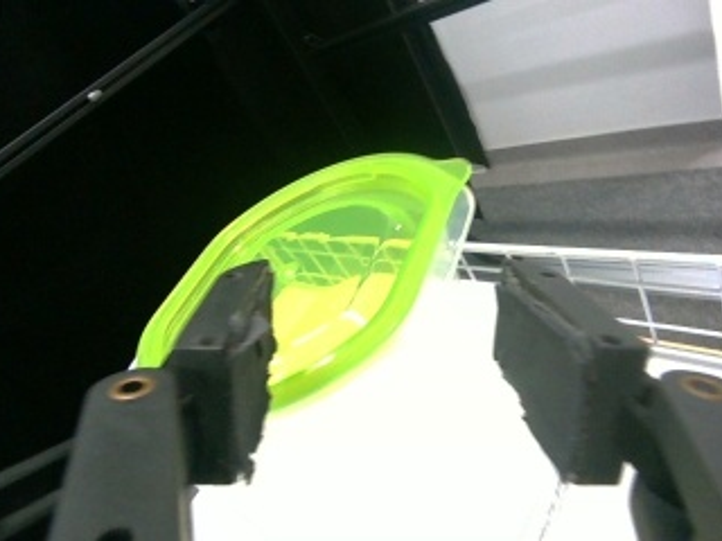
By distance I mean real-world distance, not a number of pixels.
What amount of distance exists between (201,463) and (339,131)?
134.9 centimetres

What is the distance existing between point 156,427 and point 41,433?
3.870ft

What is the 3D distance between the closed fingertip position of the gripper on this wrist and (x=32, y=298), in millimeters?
1083

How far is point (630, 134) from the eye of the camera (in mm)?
1602

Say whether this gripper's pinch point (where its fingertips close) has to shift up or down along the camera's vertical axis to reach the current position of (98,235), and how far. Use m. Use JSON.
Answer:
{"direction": "up", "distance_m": 0.082}

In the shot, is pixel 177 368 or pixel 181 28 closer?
pixel 177 368

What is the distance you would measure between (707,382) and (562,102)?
5.881 feet

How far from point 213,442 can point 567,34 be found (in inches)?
67.89

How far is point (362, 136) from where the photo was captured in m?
1.394

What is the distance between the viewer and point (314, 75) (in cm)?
127.1

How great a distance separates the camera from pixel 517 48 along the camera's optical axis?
1600 millimetres

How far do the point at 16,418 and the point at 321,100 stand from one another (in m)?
1.018

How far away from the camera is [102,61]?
1010 mm

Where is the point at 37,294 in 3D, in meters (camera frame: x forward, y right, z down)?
(0.969, -0.658, 0.048)

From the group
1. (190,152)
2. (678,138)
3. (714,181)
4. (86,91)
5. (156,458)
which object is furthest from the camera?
(678,138)

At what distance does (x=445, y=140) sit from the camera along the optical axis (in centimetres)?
128.2

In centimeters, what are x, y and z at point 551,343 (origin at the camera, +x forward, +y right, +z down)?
(7.9, 3.0, 1.2)

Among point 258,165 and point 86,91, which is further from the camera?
point 258,165

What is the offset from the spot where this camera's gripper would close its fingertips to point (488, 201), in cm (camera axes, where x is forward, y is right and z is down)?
(166.0, 45.0, -25.3)

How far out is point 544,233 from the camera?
1532 millimetres

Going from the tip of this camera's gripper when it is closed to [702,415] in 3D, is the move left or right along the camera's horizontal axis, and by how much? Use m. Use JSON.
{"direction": "right", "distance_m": 0.038}

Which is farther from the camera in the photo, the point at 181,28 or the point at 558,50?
the point at 558,50

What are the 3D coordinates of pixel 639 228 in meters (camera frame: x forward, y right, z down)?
(1.373, 0.768, -0.115)

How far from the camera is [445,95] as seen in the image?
5.863 ft

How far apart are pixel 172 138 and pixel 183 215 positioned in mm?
179

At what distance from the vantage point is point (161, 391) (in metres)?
0.066

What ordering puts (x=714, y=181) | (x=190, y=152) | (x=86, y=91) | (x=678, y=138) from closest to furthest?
1. (x=86, y=91)
2. (x=190, y=152)
3. (x=714, y=181)
4. (x=678, y=138)
